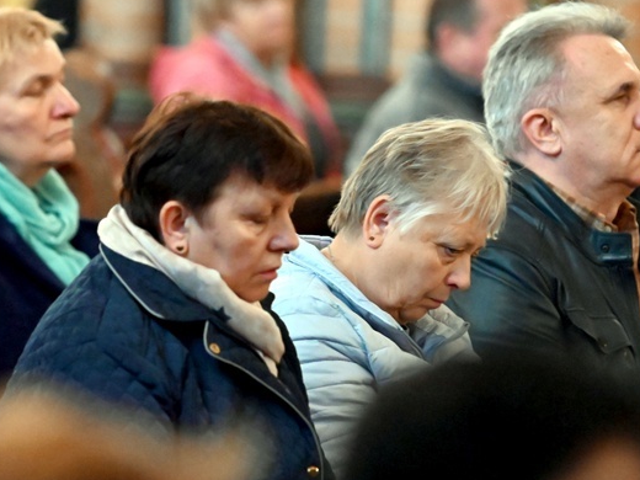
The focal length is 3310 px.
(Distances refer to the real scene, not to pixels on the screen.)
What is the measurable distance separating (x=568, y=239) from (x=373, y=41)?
6.56 metres

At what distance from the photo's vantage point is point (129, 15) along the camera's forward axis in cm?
1220

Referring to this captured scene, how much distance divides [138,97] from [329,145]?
3.14 ft

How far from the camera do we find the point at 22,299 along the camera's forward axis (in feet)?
21.5

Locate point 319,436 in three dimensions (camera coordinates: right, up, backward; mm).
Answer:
(-1, -299, -5034)

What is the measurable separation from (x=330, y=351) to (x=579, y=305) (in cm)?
85

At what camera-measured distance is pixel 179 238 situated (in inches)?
187

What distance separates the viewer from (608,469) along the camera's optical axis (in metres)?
2.41

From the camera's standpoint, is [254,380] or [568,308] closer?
[254,380]

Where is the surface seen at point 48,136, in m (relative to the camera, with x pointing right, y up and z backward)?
(-0.57, 0.22, -6.95)

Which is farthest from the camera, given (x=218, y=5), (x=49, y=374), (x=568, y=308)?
(x=218, y=5)

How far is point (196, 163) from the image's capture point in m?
4.71

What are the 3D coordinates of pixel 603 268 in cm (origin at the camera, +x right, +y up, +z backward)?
(52, -5, -609)

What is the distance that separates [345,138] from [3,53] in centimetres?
579

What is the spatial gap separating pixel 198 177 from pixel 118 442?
2.54m

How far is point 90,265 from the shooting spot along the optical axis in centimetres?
481

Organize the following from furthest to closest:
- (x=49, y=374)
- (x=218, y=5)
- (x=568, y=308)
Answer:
1. (x=218, y=5)
2. (x=568, y=308)
3. (x=49, y=374)

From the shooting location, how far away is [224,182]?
15.5ft

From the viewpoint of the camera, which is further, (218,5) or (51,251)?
(218,5)

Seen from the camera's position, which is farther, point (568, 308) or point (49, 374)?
point (568, 308)

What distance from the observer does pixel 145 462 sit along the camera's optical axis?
212cm

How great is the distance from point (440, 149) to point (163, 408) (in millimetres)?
1114

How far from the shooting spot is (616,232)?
6119 millimetres
